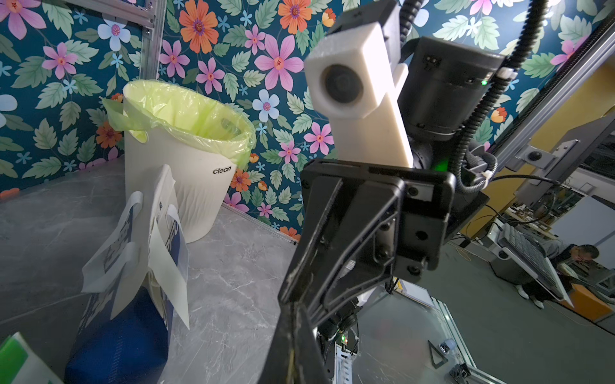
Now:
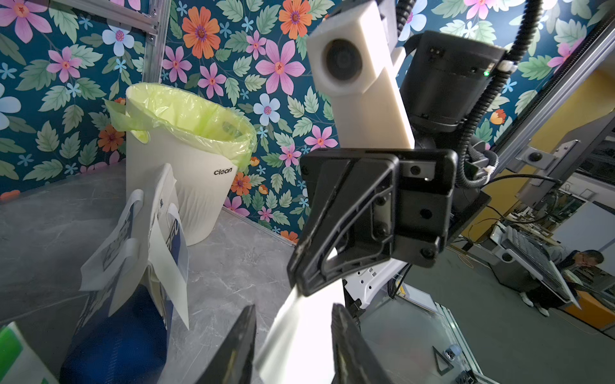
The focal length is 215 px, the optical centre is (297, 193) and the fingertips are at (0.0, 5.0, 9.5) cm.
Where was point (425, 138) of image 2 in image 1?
[422, 145]
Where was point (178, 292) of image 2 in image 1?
[178, 294]
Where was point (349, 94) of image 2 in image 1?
[349, 118]
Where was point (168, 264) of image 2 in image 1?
[168, 268]
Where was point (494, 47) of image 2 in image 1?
[492, 57]
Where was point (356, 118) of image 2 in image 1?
[356, 139]
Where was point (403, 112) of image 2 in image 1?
[403, 133]
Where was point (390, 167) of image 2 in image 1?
[396, 194]
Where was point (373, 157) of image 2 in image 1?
[378, 180]
